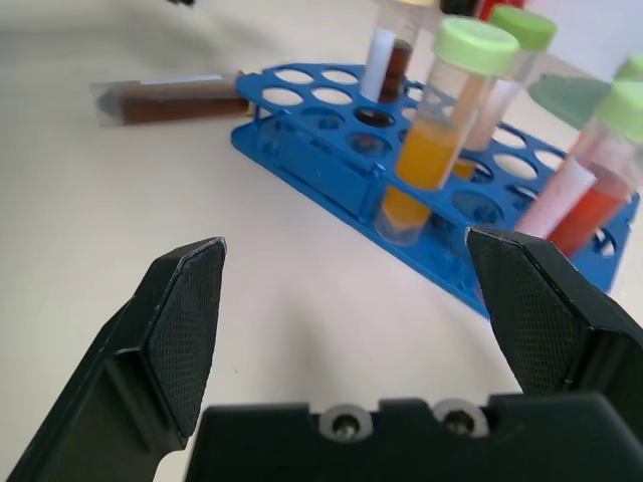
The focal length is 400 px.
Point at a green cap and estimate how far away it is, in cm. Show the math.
Location: (469, 44)
Edges: (439, 31), (512, 61)
Apparent size = sqrt((512 - 439)**2 + (61 - 31)**2) = 79 px
Real size ~ 3.3 cm
Depth = focal length * real size / apparent size = 400 * 3.3 / 79 = 16.7 cm
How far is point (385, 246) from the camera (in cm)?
23.8
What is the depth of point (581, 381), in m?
0.065
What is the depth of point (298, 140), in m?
0.244
